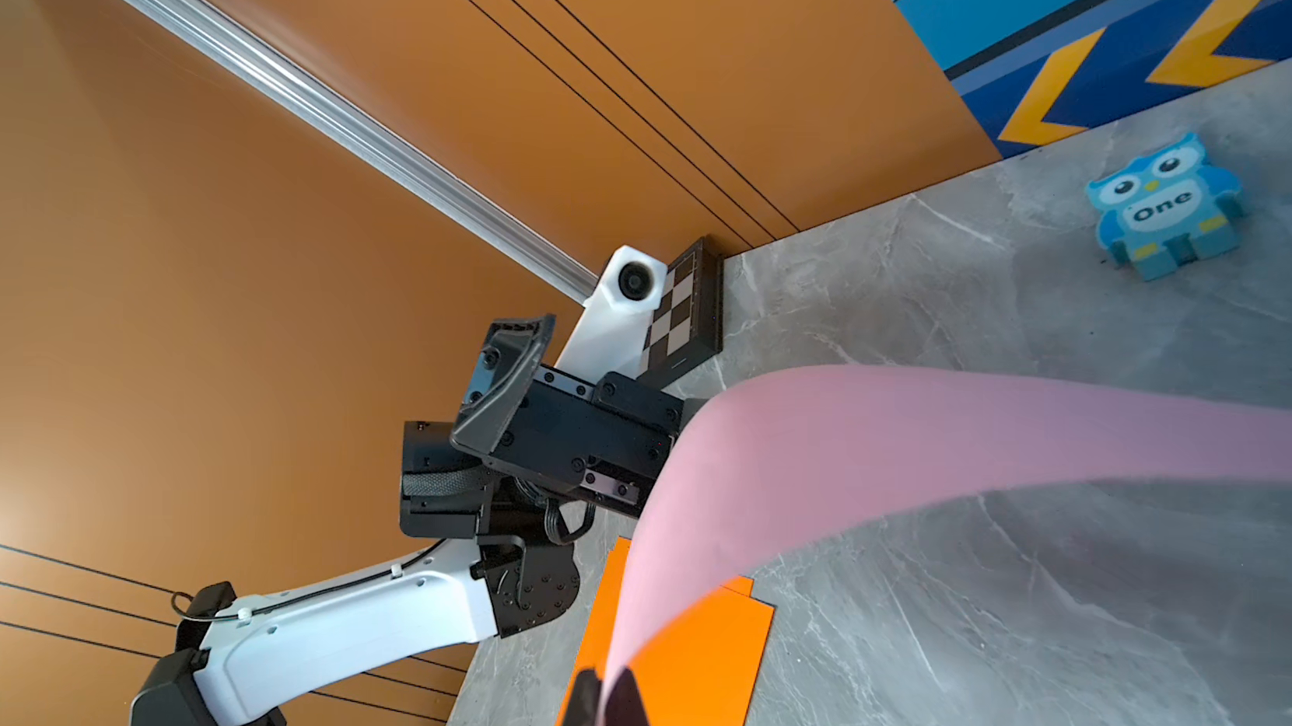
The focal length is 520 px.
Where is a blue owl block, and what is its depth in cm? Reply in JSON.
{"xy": [1167, 204], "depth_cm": 28.3}
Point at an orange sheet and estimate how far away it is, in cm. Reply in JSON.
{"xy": [695, 667], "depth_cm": 43.4}
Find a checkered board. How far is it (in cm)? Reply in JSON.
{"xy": [685, 336], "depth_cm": 59.7}
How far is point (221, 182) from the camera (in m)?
0.694
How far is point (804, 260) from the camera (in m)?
0.544
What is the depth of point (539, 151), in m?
0.663
